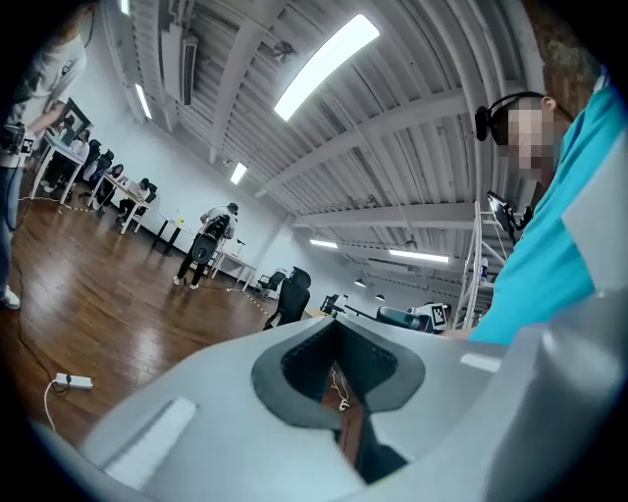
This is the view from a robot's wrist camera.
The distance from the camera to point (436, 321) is 291 mm.
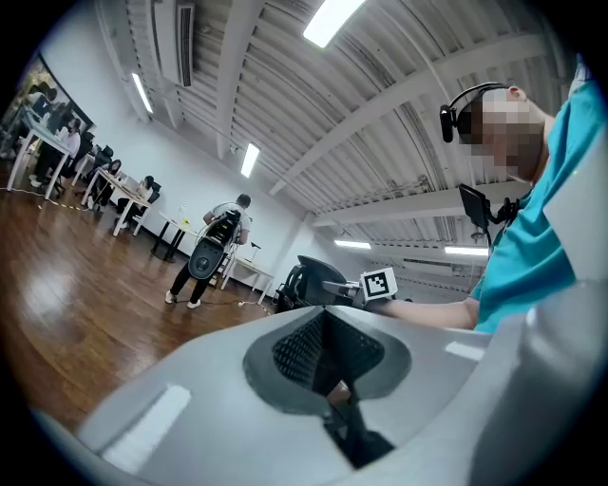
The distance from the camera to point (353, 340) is 71 mm.
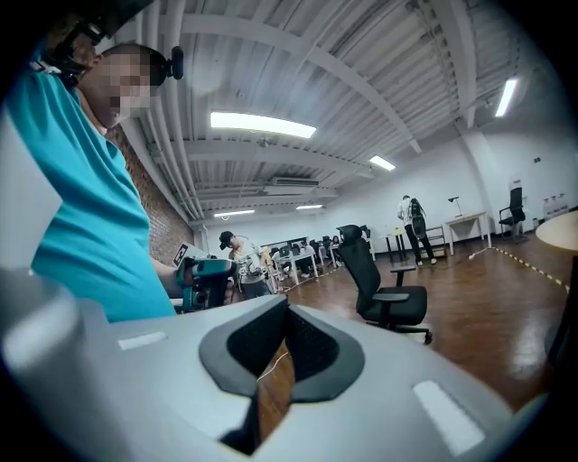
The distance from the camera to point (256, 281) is 1551 mm.
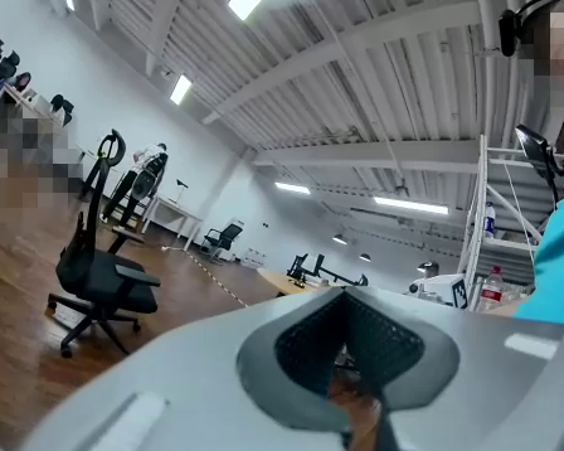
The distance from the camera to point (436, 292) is 246 mm.
